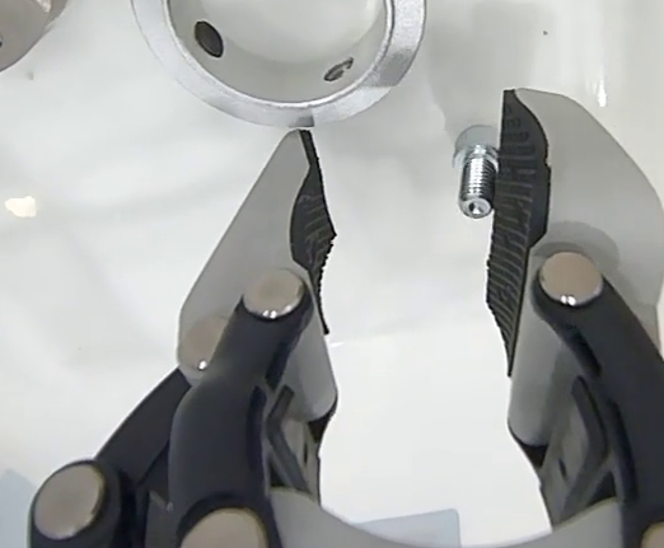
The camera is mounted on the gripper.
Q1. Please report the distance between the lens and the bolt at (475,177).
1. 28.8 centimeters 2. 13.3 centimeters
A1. 2.

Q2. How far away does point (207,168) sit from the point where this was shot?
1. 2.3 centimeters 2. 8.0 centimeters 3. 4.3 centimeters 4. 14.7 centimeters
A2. 4.

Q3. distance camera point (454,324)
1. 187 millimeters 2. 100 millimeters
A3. 1.

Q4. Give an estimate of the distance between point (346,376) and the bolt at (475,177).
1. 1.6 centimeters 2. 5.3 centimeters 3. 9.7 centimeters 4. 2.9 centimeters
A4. 3.

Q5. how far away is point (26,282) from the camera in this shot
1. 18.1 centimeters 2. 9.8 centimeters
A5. 1.

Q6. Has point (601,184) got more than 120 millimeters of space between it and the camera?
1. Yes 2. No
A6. 2.

